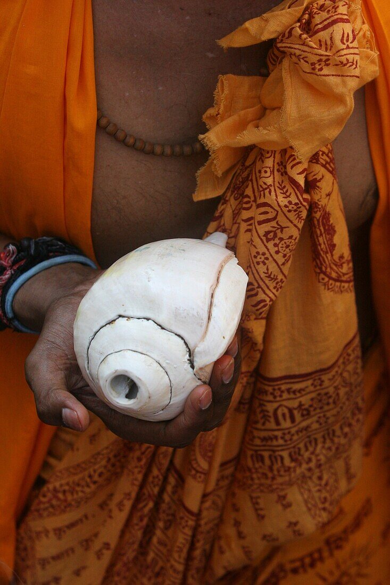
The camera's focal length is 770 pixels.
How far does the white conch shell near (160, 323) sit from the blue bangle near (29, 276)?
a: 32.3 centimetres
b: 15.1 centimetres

b: 15.1 centimetres

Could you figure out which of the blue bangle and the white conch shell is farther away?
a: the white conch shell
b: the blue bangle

b: the blue bangle

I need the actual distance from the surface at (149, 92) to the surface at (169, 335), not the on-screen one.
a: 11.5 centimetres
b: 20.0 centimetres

b: 20.0 centimetres

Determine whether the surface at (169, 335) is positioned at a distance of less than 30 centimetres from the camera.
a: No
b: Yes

a: No

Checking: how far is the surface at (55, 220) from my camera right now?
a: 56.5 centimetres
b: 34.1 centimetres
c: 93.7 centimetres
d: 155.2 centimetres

a: 56.5 centimetres

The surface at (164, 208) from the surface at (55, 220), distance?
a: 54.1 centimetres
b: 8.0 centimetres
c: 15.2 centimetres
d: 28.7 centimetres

b: 8.0 centimetres

